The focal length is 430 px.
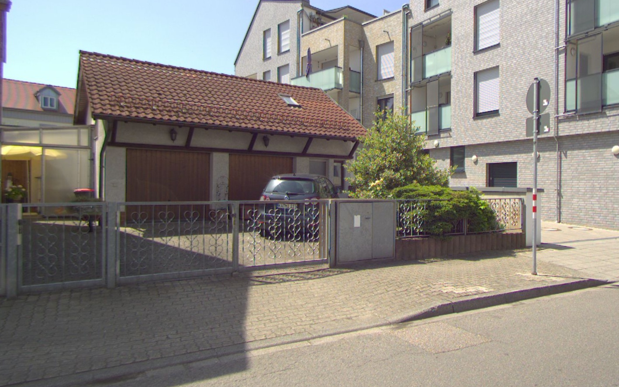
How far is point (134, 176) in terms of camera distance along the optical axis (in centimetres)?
1312

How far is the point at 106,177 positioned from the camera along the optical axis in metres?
12.5

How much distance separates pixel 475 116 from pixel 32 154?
55.0ft

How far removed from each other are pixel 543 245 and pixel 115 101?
11.4m

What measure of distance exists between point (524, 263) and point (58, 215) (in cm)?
1329

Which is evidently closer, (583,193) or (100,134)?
(100,134)

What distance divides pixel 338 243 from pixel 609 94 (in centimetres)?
1206

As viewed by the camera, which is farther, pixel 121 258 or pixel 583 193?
pixel 583 193

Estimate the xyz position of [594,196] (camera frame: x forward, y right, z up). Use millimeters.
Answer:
(14275, 9981, -123)

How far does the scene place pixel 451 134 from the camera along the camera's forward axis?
787 inches

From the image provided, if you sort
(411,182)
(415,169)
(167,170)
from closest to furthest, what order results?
1. (411,182)
2. (415,169)
3. (167,170)

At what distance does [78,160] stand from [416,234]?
11.6 m

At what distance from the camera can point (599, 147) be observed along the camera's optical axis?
14.1 meters

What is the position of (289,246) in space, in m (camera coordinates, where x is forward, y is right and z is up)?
(9.06, -0.41, -1.07)

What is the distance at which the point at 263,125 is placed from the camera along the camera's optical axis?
13355 mm

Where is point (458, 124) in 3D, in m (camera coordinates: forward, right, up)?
(19.64, 6.99, 3.12)

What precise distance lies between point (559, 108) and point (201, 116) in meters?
12.7

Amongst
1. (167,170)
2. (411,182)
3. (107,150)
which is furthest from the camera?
(167,170)

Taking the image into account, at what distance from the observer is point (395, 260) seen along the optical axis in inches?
310

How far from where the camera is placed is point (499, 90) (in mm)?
17497

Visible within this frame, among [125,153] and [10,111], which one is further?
[10,111]

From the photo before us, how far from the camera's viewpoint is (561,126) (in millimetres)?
15121

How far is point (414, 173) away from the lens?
11.1m
